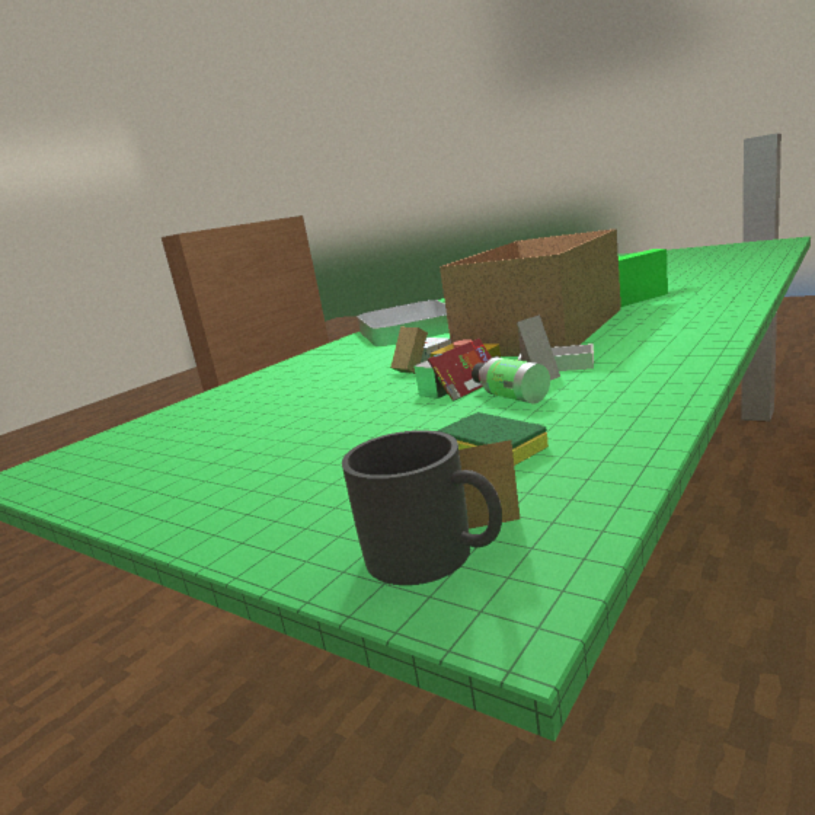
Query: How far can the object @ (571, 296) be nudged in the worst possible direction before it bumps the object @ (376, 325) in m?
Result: 0.096
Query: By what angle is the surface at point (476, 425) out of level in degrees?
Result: 0
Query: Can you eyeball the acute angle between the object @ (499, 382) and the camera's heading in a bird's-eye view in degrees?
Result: 31
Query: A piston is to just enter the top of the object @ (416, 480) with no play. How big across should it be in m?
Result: 0.081
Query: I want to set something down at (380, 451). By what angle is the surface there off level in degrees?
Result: 90
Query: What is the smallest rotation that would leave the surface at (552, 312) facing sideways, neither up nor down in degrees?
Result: 0
